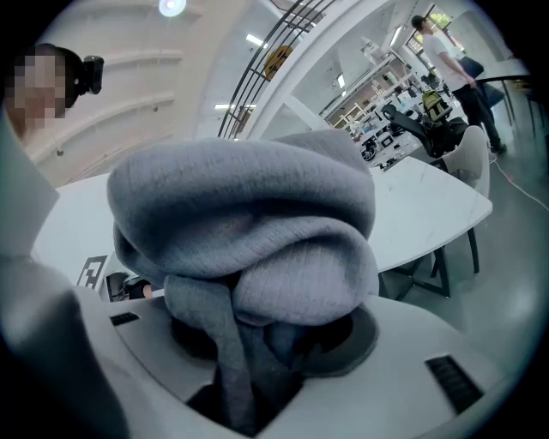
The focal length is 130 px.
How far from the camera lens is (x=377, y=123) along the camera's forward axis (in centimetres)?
165.1

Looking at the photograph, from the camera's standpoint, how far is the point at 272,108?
2329mm

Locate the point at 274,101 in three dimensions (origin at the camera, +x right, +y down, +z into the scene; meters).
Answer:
(-0.010, -2.455, 2.207)

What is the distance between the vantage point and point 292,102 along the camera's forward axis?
208.9cm

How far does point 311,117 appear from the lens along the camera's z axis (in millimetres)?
2133

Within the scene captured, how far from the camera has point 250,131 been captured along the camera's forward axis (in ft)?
9.450

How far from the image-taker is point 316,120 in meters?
2.122

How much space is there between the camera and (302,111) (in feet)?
6.951

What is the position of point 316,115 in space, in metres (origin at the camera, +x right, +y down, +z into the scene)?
(0.830, -2.001, 2.088)

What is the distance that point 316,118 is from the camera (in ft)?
6.909

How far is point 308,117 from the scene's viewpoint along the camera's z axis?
2164 mm
